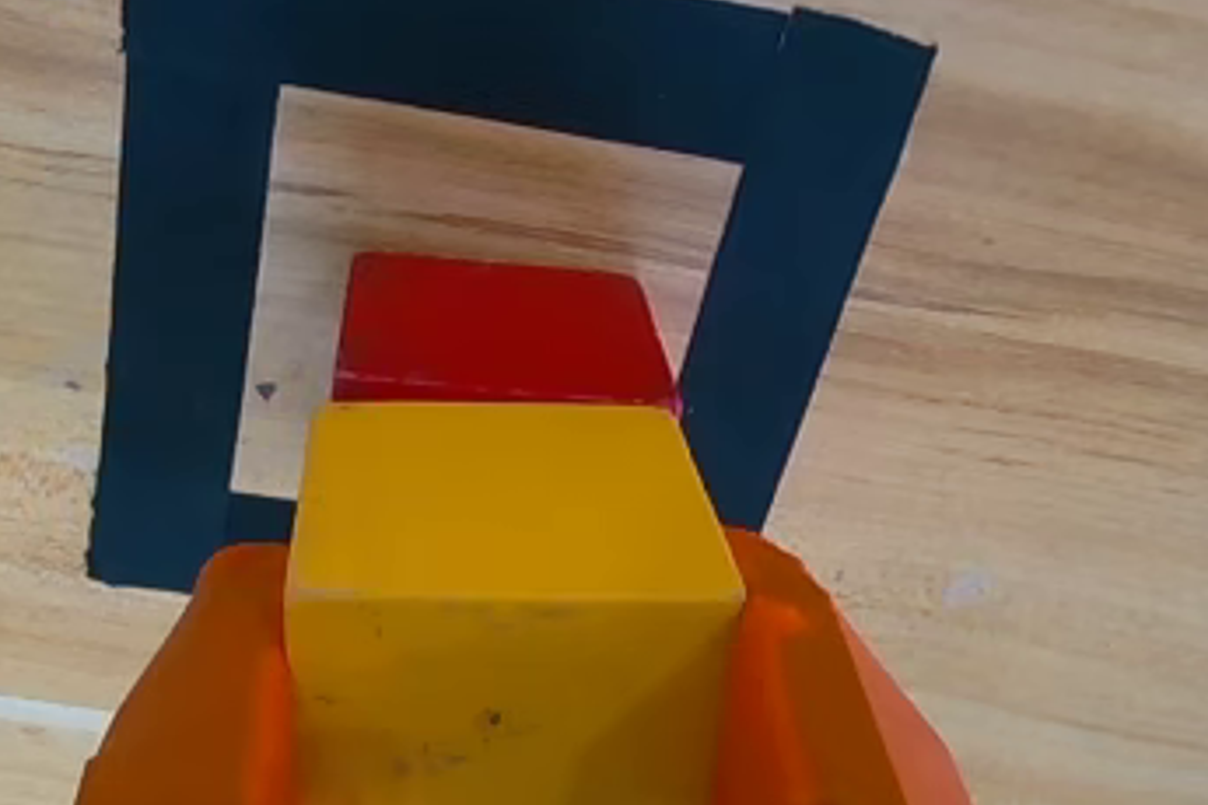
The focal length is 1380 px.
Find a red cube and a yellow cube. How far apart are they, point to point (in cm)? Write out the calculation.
Red cube: pixel (502, 330), depth: about 17.1 cm
Yellow cube: pixel (509, 600), depth: about 12.0 cm
Difference in the image plane: about 3.0 cm
Depth difference = 17.1 - 12.0 = 5.1 cm
Distance = sqrt(difference in the image plane^2 + depth difference^2) = sqrt(3.0^2 + 5.1^2) = 5.9 cm
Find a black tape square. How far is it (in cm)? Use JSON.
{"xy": [194, 267], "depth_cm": 19.1}
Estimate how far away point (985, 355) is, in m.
0.197
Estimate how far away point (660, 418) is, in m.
0.144
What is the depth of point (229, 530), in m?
0.214
